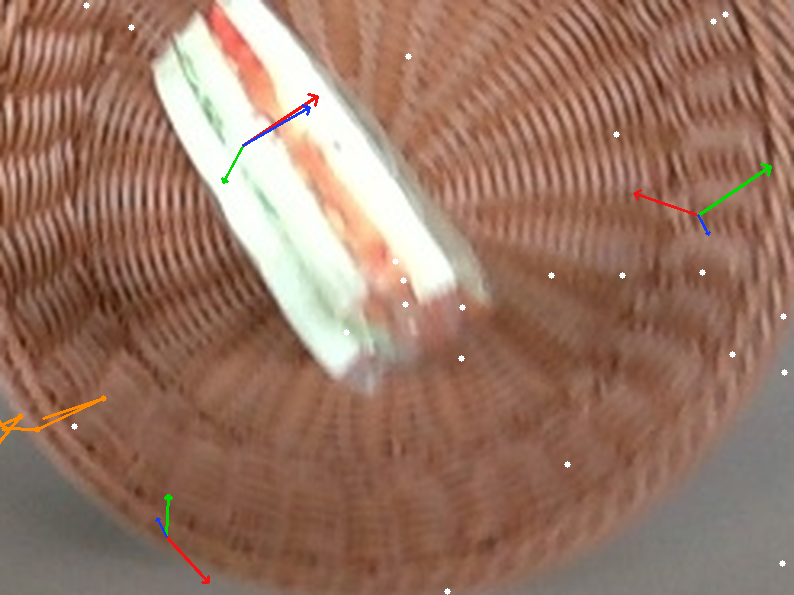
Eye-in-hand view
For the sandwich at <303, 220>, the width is 5.5 cm.
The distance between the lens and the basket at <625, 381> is 46.4 cm.
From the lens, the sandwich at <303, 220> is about 38.0 cm away.
